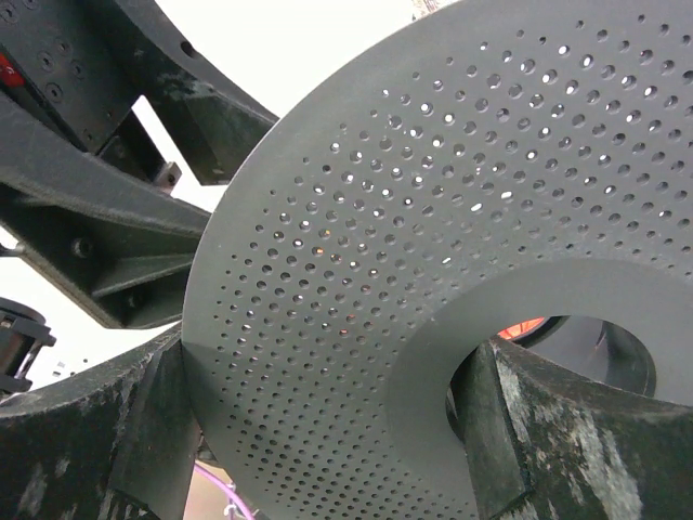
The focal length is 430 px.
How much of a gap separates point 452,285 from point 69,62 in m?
0.146

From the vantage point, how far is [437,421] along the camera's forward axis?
110mm

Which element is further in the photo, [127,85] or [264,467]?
[127,85]

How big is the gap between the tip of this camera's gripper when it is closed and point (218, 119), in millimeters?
96

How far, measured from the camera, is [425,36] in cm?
7.3

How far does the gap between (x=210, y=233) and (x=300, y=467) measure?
72 mm

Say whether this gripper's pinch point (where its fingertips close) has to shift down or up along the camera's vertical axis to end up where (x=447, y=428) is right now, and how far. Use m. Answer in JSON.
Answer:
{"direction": "down", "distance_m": 0.024}

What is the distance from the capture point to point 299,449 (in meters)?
0.117

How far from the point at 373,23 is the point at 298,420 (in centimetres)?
77.7

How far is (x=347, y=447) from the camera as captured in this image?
11.6cm

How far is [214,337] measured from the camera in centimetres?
10.4

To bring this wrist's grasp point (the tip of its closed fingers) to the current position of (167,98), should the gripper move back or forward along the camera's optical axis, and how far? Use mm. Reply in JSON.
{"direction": "forward", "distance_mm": 22}

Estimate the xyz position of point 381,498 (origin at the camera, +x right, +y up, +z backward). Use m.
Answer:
(0.010, -0.070, -0.125)

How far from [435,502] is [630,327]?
0.074m

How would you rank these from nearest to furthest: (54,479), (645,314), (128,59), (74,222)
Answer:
(54,479) → (645,314) → (74,222) → (128,59)

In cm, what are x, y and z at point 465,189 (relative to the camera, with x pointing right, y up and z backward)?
(2.3, 1.4, -8.3)

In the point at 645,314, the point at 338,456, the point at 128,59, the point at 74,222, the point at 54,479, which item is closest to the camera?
the point at 54,479

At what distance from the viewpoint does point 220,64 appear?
2.169 ft

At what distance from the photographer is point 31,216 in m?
0.125

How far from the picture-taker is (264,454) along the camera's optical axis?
0.118 metres

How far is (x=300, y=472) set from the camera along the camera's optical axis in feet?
0.398

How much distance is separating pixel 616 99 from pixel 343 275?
6.2cm

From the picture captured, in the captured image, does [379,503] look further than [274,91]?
No

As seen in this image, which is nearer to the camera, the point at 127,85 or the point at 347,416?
the point at 347,416

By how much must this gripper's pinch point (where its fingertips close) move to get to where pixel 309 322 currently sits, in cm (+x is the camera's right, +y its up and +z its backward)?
(-0.3, 0.6, 4.9)

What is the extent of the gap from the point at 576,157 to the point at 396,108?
0.035 meters

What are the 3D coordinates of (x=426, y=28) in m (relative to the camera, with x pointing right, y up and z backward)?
(0.013, 0.040, -0.073)
